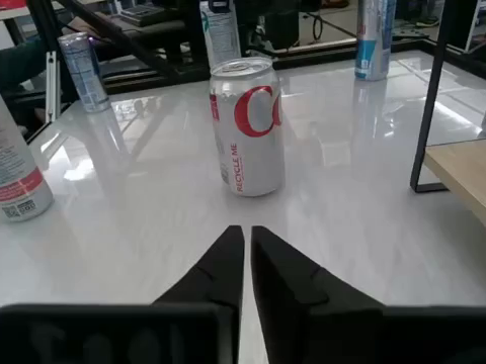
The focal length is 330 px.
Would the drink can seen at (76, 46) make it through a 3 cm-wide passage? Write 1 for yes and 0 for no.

0

